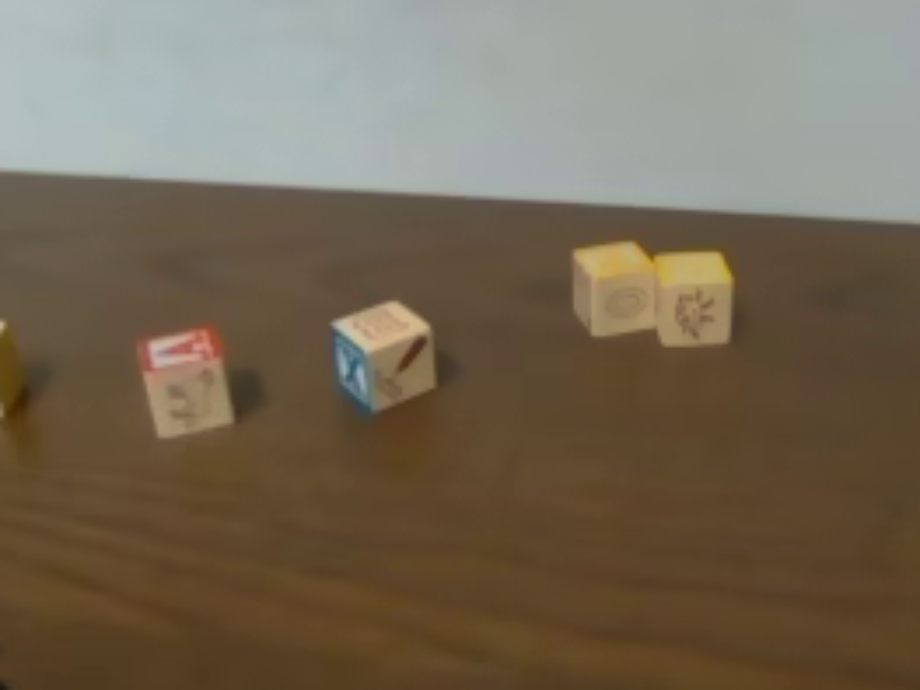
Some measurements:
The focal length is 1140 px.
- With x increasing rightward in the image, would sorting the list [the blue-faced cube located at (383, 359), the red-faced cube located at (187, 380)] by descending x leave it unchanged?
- yes
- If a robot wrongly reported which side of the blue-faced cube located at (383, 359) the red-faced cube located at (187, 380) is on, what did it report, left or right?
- right
